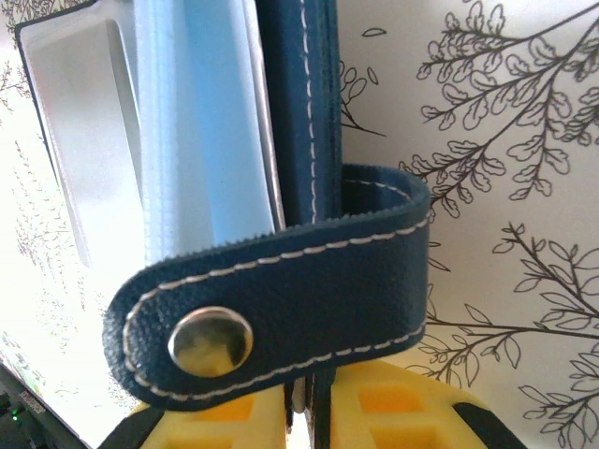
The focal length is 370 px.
Q: Out of the spot at <78, 429> and the spot at <342, 368>, which is closer in? Use a full sentence.
A: The spot at <78, 429> and the spot at <342, 368> differ in depth, and the closer of them is the spot at <342, 368>.
Q: Order the spot at <556, 178> and the spot at <58, 282> by distance to the camera: which is closest? Use a full sentence.
A: Of the spot at <58, 282> and the spot at <556, 178>, the one nearer the lens is the spot at <556, 178>.
Q: From this vantage point, how far off is the spot at <410, 123>? Roughly is fine. Use a full sentence.
A: The spot at <410, 123> appears at a camera distance of 0.07 m.
Q: Is distance camera to the spot at <253, 161> smaller than 0.03 m? Return a boolean.
A: False
Q: Depth to the spot at <75, 407>, please. Roughly is fine. Use a full sentence.
A: The depth of the spot at <75, 407> is 0.27 m.
Q: How far apart, point to point, are the spot at <410, 123> and the spot at <556, 178>? Roughly is fine. Use a full sentence.
A: The Euclidean distance from the spot at <410, 123> to the spot at <556, 178> measures 0.03 m.
